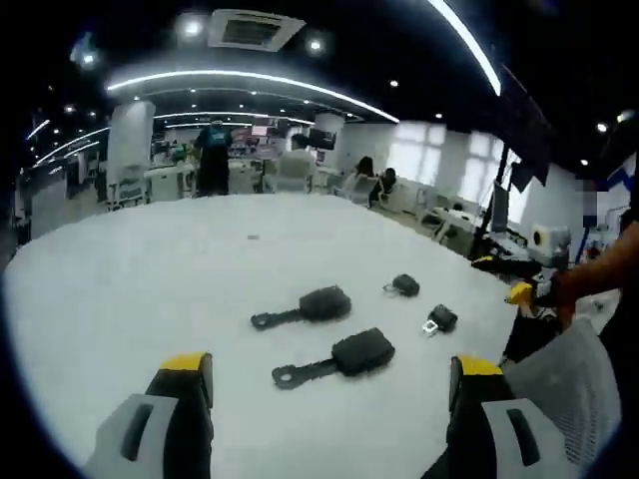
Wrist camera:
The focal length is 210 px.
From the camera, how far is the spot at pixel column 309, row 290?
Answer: Roughly 379 millimetres.
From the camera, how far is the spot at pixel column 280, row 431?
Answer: Roughly 161 millimetres.
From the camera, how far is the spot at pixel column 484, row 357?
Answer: Roughly 245 millimetres.
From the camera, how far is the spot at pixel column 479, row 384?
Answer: Roughly 61 millimetres.
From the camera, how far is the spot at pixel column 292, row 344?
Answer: Roughly 272 millimetres.
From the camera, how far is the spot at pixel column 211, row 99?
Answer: Roughly 3623 millimetres.
